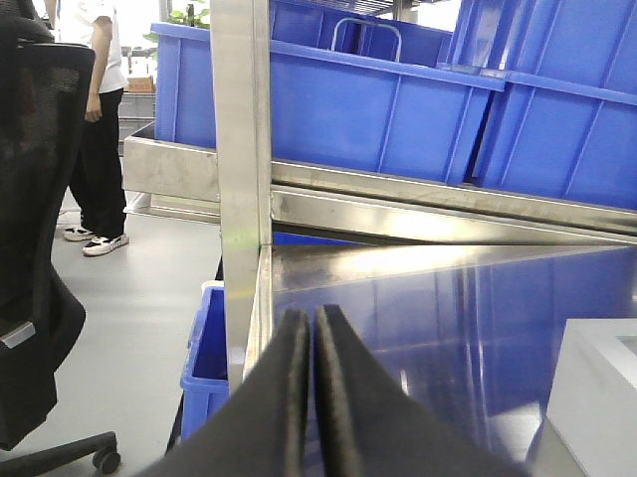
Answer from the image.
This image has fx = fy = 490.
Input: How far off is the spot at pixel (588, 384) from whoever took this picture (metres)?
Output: 0.300 m
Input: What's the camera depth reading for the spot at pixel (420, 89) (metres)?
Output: 0.664 m
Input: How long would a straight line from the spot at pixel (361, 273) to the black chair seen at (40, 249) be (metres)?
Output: 0.617 m
